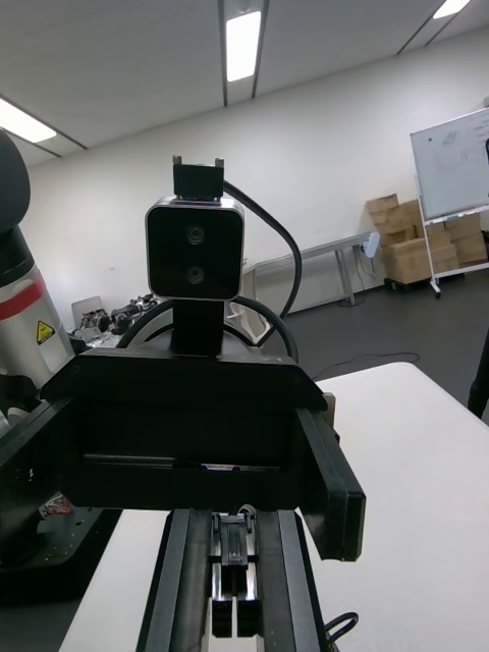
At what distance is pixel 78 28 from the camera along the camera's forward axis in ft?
8.17

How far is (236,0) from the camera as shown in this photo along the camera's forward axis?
8.646ft

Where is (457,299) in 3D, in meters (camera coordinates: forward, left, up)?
(3.738, -2.057, 0.265)

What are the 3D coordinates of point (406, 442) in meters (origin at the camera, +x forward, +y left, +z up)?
(0.748, -0.315, -0.217)

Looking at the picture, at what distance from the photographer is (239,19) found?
110.26 inches

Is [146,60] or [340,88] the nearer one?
[146,60]

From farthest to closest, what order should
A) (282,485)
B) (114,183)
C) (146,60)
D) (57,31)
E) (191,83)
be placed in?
(114,183) → (191,83) → (146,60) → (57,31) → (282,485)

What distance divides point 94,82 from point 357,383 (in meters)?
3.30

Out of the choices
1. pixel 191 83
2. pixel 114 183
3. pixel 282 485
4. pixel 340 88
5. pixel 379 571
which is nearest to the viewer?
pixel 282 485

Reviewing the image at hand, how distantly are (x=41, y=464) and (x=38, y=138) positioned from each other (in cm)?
454.0

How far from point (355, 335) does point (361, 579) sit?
313.7 cm

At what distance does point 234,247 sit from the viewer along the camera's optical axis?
17.5 centimetres

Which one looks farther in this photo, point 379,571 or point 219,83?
point 219,83

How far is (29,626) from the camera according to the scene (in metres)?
1.43

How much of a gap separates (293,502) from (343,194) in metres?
4.54

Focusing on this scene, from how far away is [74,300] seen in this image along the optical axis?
4.72 m

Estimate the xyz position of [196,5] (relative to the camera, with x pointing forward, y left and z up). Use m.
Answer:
(2.562, 0.276, 2.083)

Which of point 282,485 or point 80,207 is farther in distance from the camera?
point 80,207

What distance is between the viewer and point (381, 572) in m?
0.50

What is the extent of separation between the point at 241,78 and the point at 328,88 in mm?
968

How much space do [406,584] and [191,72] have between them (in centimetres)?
388.0

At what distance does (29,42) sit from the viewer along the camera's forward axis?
8.218ft

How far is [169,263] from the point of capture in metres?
0.18
